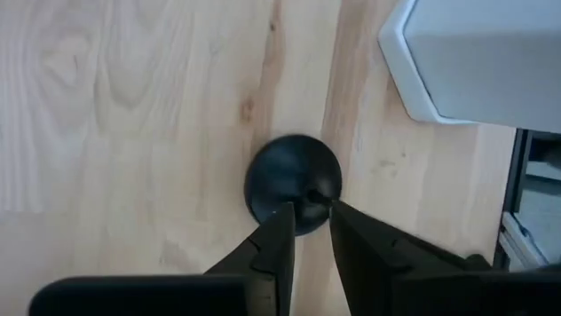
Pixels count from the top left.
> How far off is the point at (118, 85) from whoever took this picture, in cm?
16.4 cm
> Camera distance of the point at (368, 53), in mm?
208 mm
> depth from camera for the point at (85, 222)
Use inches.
6.4 in
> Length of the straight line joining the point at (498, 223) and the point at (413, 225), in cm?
9.5 cm
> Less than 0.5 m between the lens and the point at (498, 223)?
Yes
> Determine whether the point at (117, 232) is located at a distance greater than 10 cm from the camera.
Yes
